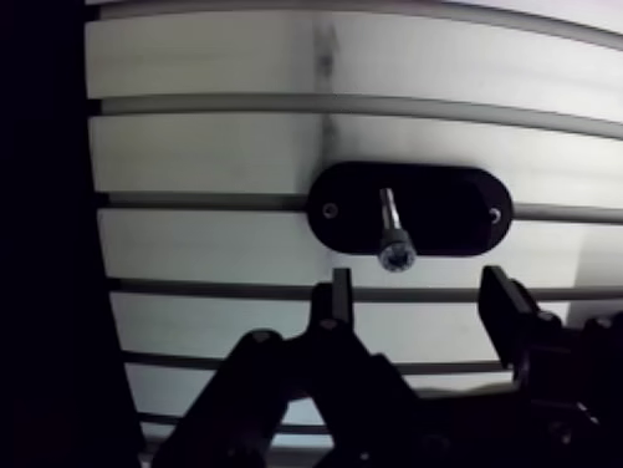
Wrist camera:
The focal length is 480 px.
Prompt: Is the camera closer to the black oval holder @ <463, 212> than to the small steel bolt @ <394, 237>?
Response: no

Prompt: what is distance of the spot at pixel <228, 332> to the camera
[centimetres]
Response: 26.4cm

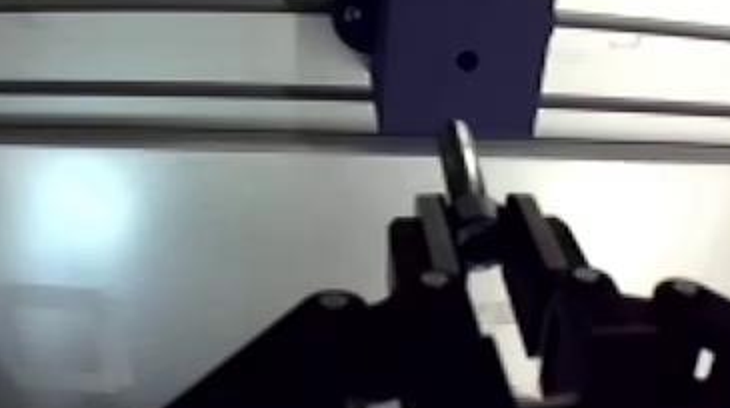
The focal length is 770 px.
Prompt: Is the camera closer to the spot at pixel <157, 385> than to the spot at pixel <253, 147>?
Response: no

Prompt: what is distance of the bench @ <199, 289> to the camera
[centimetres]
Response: 47.3cm

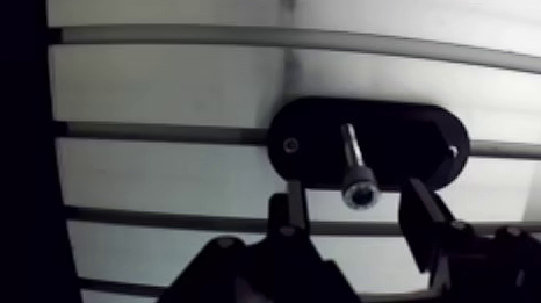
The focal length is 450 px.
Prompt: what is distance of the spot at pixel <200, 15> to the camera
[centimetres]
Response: 20.2cm

